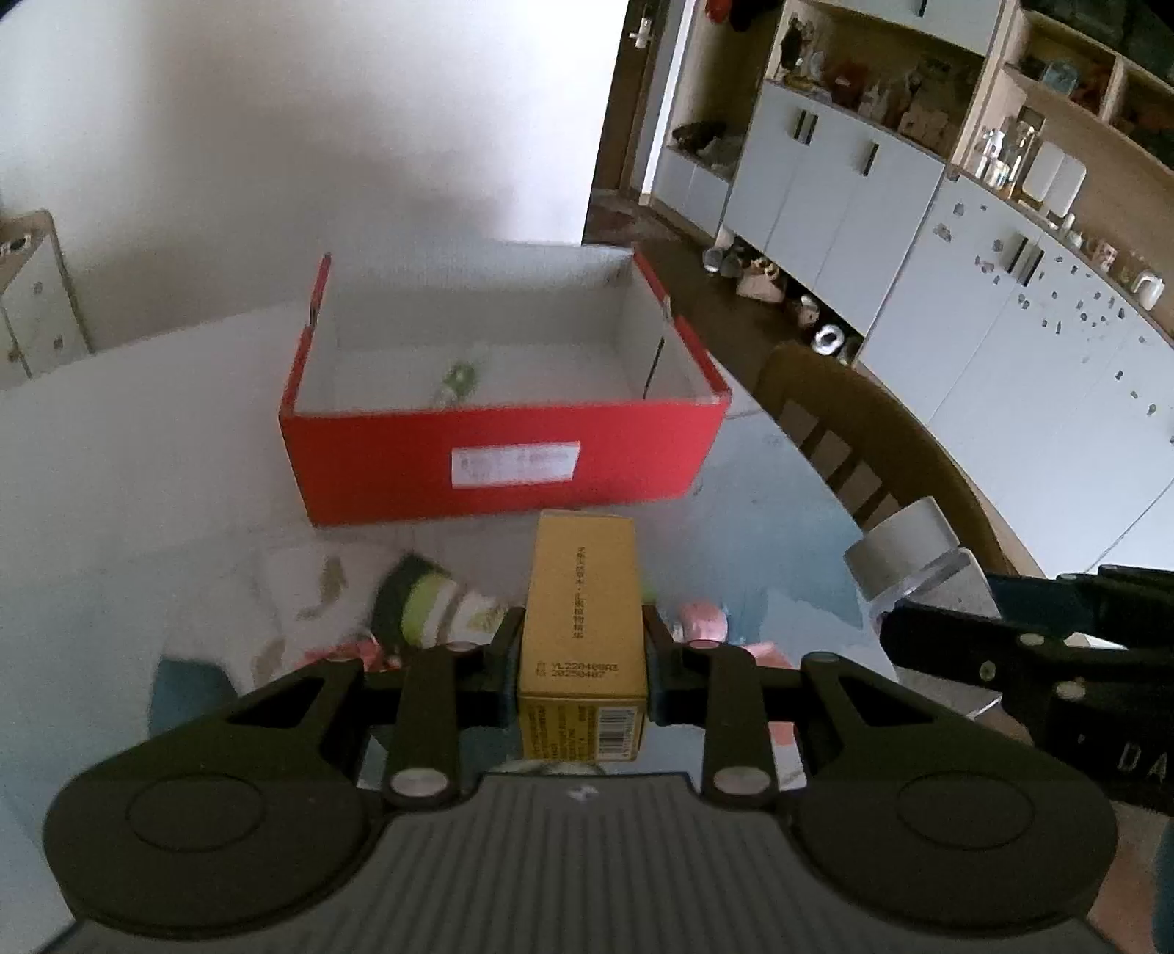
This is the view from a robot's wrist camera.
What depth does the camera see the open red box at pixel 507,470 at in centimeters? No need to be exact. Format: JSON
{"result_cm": 33}
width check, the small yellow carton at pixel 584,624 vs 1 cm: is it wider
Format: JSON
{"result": true}
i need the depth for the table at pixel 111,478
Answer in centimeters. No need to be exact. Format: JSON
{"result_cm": 32}
